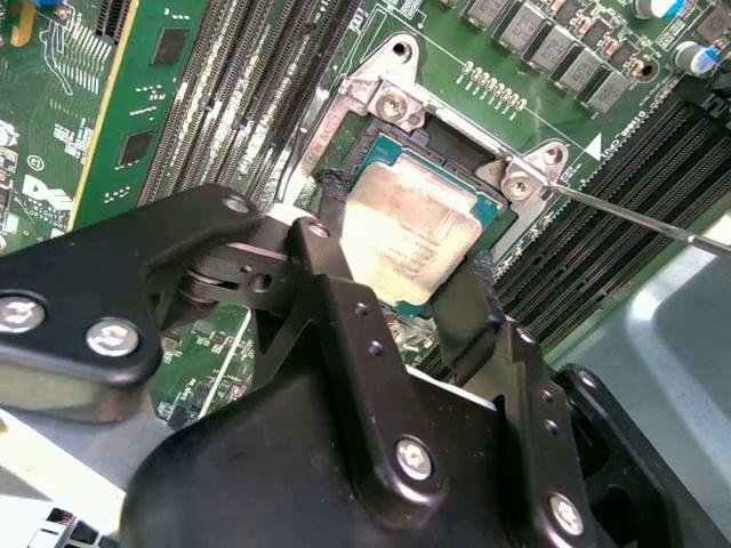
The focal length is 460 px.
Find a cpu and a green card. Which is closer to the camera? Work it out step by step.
Cpu: pixel (410, 234), depth ~ 14.4 cm
Green card: pixel (127, 127), depth ~ 11.4 cm
Compare the depths: 11.4 < 14.4
Answer: green card
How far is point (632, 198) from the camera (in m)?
0.144
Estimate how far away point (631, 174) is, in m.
0.140
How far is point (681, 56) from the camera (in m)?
0.120
